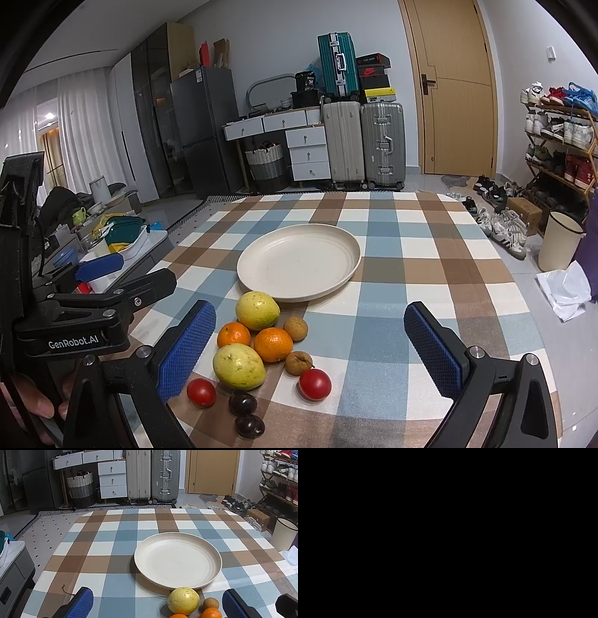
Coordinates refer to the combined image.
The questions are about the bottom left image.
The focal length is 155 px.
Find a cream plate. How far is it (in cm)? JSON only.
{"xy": [202, 547], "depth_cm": 39.3}
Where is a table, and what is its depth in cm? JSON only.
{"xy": [111, 547], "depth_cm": 40.2}
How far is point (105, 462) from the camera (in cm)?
158.9
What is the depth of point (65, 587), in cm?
27.5
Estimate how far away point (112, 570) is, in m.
0.33
